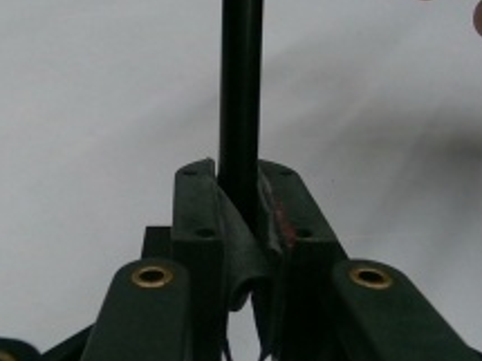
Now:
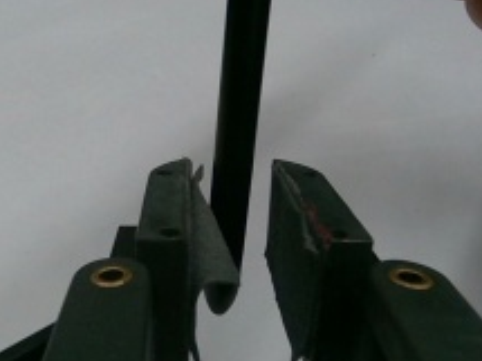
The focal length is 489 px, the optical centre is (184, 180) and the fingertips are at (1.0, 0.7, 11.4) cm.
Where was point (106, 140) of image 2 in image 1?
[124, 122]
